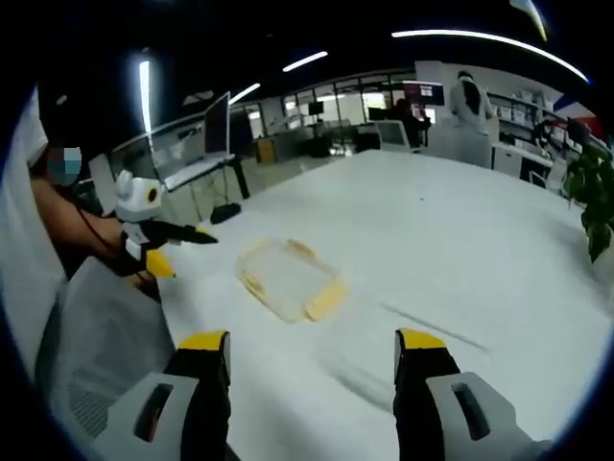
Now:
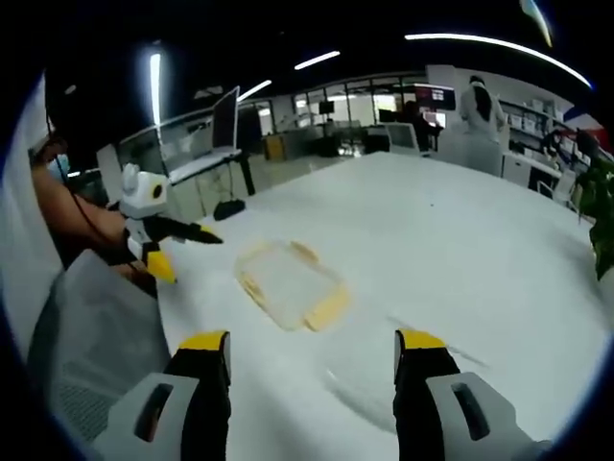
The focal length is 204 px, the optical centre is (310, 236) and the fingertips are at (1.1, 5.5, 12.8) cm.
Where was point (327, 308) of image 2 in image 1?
[325, 299]
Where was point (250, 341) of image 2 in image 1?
[253, 334]
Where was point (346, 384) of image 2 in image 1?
[349, 370]
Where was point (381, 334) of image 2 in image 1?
[378, 322]
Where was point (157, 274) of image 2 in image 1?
[157, 272]
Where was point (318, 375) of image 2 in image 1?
[321, 362]
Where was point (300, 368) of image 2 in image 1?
[303, 357]
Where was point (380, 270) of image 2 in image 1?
[375, 263]
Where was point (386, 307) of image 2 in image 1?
[382, 297]
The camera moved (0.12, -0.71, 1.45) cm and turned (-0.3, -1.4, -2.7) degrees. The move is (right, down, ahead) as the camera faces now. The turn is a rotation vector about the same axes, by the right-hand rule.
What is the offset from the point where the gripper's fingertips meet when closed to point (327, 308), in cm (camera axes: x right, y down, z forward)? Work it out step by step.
In image 1: (325, 299)
Lens distortion: small
Without the rotation = (325, 299) rotated by (0.3, 1.4, 2.7) degrees = (327, 299)
Shift in y = 299 - 308 = -9 px, too small to triangulate
Depth by eye ≈ 24.4 cm
Right of the camera ≈ 2.1 cm
Down from the camera ≈ 9.0 cm
From the fingertips = (right, down, depth) - fingertips = (2.1, 9.0, 24.4) - (1.1, 5.5, 12.8) = (1.0, 3.5, 11.6) cm
If I closed now, would that point be between the fingertips? no
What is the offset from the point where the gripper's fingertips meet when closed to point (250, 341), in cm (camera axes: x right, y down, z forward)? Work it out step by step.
In image 1: (253, 334)
Lens distortion: too large to triangulate
Depth by eye ≈ 21.3 cm
Right of the camera ≈ -7.1 cm
Down from the camera ≈ 12.6 cm
From the fingertips = (right, down, depth) - fingertips = (-7.1, 12.6, 21.3) - (1.1, 5.5, 12.8) = (-8.2, 7.1, 8.5) cm
If I closed now, would that point be between the fingertips? no
